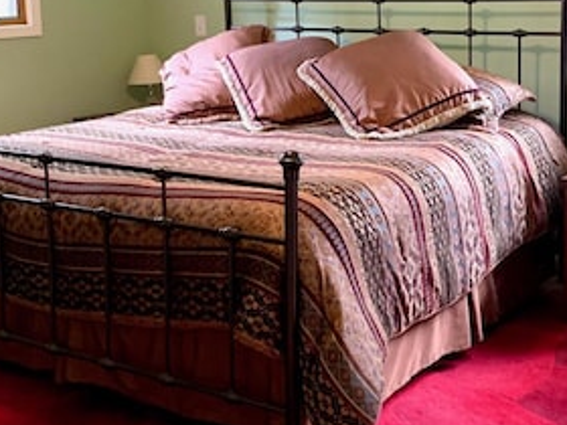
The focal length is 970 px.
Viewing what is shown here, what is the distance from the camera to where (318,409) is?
2.62m

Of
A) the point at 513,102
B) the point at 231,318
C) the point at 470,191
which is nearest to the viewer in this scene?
the point at 231,318

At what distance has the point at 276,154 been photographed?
11.2 ft

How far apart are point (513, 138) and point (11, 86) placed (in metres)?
2.52

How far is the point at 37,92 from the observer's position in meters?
5.01

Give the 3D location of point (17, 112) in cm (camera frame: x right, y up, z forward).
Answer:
(-132, 51, 492)

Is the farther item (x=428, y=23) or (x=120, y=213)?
(x=428, y=23)

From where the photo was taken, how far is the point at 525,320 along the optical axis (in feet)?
12.6

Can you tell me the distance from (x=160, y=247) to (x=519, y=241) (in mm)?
1516

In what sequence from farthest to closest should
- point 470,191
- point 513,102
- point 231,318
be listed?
point 513,102 > point 470,191 > point 231,318

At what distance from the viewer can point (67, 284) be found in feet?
10.2

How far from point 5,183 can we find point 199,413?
3.33ft

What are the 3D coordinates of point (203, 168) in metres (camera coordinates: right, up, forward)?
(-0.26, 0.15, 3.22)

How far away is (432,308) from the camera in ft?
10.2

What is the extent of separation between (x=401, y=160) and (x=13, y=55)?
244 cm

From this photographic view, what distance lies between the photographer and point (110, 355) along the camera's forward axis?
3.10 metres

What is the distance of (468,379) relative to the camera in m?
3.33

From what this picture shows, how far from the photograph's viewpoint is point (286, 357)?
8.69 ft

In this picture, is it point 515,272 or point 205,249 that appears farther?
point 515,272

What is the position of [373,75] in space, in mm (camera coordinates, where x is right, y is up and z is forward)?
(358, 543, 3803)

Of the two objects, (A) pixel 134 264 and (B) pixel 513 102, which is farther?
(B) pixel 513 102

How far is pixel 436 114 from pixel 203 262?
134 centimetres

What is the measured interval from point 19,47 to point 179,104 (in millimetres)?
1140
